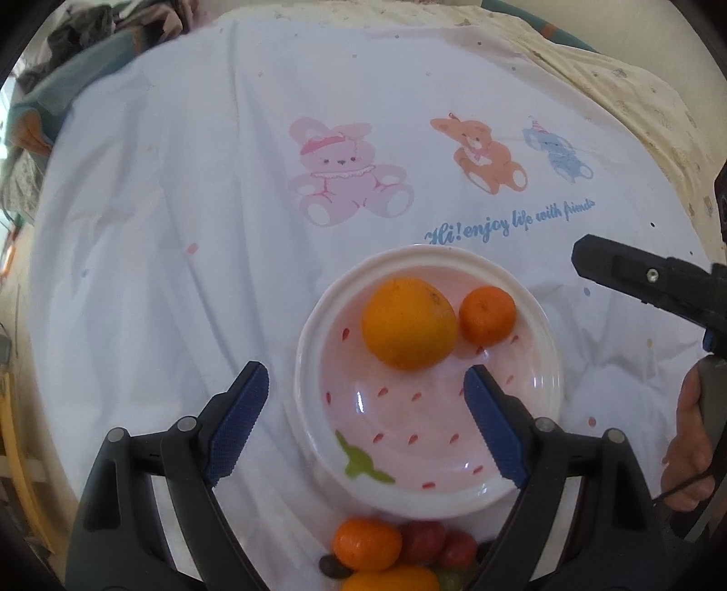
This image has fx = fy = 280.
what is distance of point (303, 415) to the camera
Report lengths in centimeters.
Point (303, 415) sits about 15.6cm away.
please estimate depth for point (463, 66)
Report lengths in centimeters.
39.6cm, roughly.
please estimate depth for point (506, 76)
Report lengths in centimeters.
41.5cm, roughly.
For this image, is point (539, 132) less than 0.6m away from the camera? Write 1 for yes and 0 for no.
1
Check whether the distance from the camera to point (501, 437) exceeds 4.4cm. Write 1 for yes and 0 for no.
1
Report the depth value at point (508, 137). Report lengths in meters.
Close to 0.309m.
